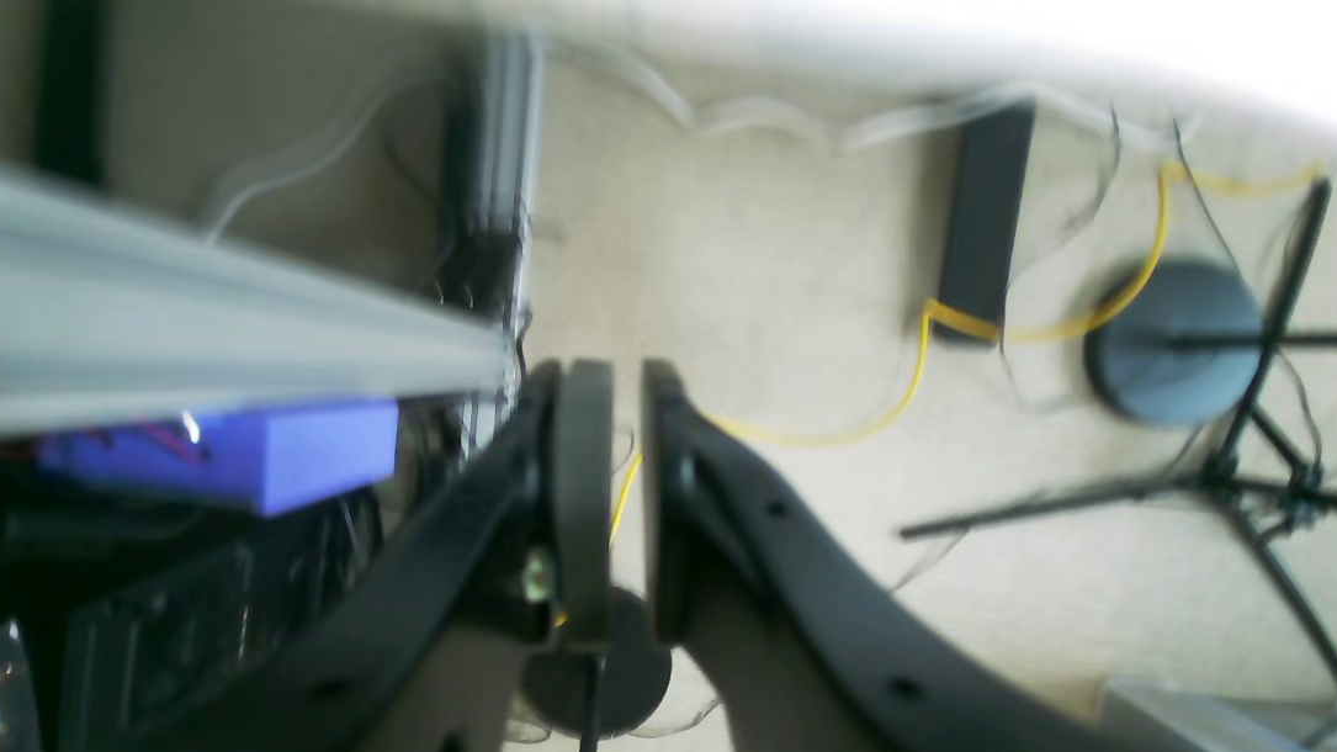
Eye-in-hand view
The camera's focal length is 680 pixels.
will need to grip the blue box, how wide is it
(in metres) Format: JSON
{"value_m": 0.034}
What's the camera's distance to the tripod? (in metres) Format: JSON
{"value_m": 0.929}
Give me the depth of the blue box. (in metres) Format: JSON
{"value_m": 0.256}
